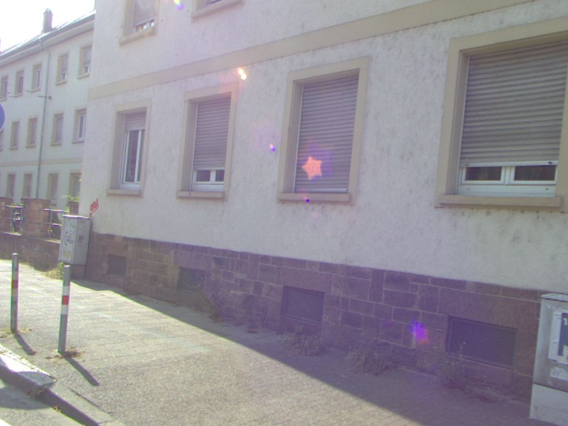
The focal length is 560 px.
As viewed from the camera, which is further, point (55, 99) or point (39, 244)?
point (55, 99)

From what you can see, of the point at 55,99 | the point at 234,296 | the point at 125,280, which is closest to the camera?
the point at 234,296

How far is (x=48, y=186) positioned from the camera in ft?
101

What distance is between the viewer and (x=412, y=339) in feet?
20.1

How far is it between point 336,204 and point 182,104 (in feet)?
13.9

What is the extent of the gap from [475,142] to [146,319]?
5.21 metres

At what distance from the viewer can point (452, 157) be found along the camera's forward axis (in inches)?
240

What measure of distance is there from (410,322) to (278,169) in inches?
122

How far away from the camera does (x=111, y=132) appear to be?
1223 centimetres

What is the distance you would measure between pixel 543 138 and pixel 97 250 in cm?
948

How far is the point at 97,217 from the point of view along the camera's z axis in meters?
12.4

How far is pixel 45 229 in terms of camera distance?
613 inches

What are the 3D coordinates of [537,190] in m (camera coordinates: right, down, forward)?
(2.58, -0.23, 5.49)

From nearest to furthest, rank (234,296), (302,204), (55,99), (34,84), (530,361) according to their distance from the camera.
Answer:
(530,361) → (302,204) → (234,296) → (55,99) → (34,84)

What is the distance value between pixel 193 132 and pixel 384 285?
5.04m

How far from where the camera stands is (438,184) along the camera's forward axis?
6.17 metres

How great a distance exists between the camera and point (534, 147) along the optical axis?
18.2ft

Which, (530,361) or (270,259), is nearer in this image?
(530,361)

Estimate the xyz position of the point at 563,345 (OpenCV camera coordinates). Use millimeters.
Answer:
(2421, 1096, 4545)

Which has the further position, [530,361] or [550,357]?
[530,361]

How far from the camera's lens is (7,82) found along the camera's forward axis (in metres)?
38.2

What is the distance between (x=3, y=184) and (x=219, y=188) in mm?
30977

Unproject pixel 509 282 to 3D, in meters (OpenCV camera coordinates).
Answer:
(2.28, 0.66, 5.40)
